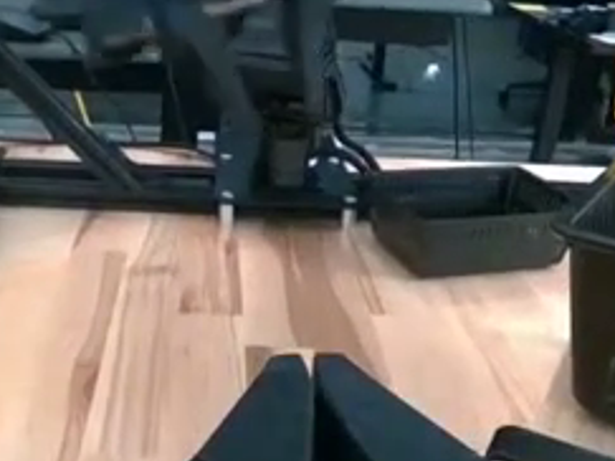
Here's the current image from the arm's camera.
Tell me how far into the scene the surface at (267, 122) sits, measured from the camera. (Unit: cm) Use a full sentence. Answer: The range from the camera to the surface at (267, 122) is 71.6 centimeters.
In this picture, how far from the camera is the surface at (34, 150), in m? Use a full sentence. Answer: The camera is separated from the surface at (34, 150) by 0.846 meters.
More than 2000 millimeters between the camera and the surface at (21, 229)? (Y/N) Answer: N.
